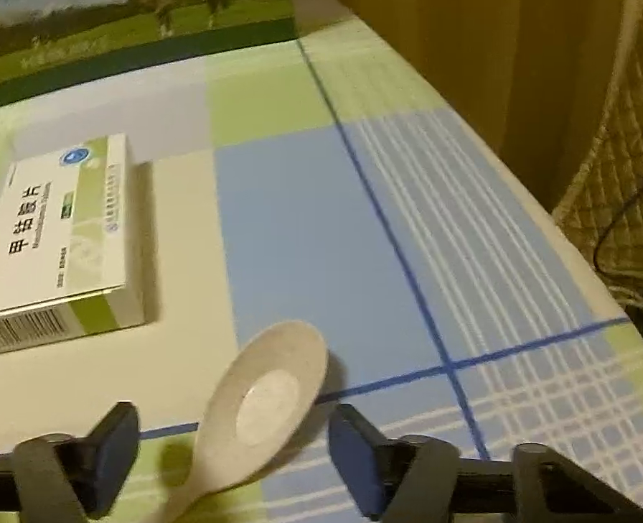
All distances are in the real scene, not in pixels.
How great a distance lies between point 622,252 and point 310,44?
0.529 meters

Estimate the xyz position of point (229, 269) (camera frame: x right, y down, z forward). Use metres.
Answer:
(-0.041, 0.003, 0.236)

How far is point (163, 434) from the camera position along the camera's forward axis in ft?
0.586

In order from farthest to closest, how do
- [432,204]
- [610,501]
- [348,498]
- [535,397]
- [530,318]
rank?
[432,204] → [530,318] → [535,397] → [348,498] → [610,501]

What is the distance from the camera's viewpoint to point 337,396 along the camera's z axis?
0.621ft

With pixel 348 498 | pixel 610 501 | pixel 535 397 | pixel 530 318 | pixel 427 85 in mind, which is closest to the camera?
pixel 610 501

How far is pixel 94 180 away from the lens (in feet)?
0.806

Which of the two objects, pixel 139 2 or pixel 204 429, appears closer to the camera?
pixel 204 429

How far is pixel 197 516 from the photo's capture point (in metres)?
0.157

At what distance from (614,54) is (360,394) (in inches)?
30.40

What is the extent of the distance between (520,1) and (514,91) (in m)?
0.135

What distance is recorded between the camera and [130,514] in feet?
0.513

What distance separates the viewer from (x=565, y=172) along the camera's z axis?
0.837 metres

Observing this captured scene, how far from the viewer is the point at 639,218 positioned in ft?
2.082

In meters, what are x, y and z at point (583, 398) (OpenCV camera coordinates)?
(0.102, 0.050, 0.185)

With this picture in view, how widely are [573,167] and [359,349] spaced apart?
2.560ft

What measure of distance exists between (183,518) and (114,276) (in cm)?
9.7

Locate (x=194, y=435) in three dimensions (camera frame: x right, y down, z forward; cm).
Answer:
(-4.4, 6.2, 17.9)

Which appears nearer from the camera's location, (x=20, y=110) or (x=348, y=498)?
(x=348, y=498)

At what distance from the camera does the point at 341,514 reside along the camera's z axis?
0.519 feet

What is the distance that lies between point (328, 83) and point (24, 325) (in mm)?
257

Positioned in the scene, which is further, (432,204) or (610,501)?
(432,204)

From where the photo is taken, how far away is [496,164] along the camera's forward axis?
288 mm
